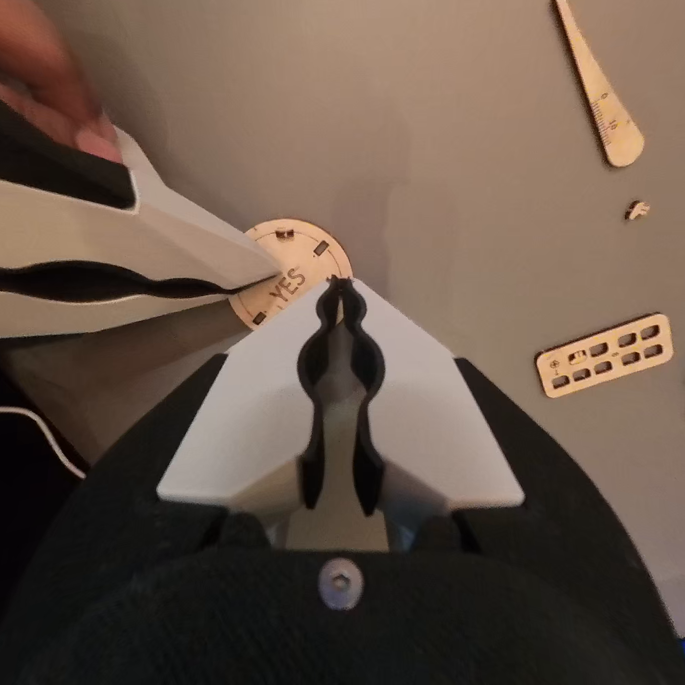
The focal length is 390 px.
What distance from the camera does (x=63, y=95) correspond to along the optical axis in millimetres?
92

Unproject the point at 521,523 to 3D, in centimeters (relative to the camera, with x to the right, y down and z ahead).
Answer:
(2.8, 2.8, 6.3)

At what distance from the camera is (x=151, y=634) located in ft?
0.157

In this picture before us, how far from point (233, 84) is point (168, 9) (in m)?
0.028

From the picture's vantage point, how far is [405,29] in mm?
119

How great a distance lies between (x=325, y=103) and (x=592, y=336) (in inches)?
5.62

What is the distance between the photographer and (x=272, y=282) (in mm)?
158

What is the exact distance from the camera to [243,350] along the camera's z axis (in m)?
0.097

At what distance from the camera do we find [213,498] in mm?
66

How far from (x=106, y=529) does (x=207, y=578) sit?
0.021m

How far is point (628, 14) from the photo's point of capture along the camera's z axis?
11.5cm

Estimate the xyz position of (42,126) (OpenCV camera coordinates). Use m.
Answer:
(-0.072, -0.053, 0.090)

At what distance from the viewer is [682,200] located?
0.141 metres

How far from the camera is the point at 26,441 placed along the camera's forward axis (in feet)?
0.614

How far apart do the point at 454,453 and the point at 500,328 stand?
109 mm

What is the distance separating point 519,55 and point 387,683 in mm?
161

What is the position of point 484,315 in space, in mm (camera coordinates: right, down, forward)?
(61, -12, 165)

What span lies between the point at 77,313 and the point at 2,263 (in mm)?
28
